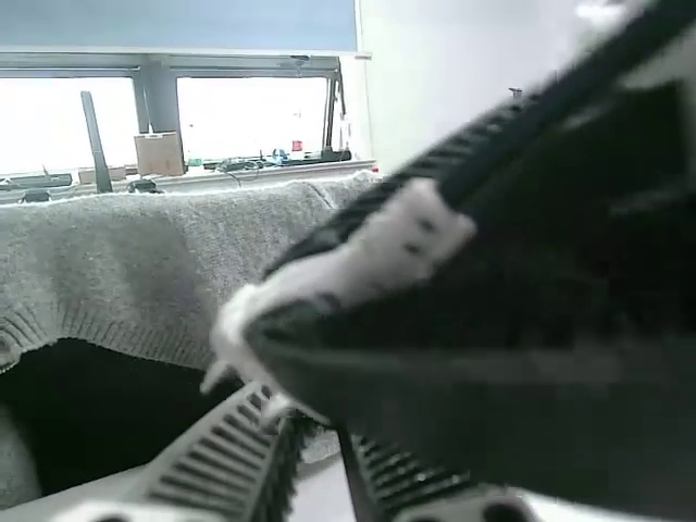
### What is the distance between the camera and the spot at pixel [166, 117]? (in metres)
2.38 metres.

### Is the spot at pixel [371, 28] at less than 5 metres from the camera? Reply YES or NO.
YES.

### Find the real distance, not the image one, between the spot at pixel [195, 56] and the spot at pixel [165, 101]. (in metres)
0.26 metres.

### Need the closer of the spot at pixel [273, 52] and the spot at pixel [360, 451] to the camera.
The spot at pixel [360, 451].

